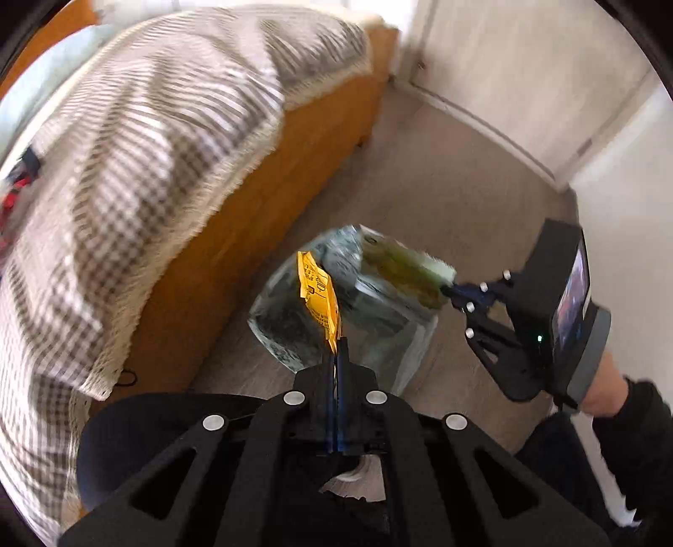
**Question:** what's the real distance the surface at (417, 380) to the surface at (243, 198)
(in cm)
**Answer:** about 53.5 centimetres

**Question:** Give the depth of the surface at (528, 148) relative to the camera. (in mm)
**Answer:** about 806 millimetres

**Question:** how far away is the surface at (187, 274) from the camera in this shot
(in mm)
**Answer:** about 305 millimetres

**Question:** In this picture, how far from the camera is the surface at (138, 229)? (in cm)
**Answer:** about 18.5 centimetres

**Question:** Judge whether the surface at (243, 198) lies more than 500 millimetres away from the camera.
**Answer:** no

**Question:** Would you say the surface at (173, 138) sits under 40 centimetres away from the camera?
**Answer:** yes

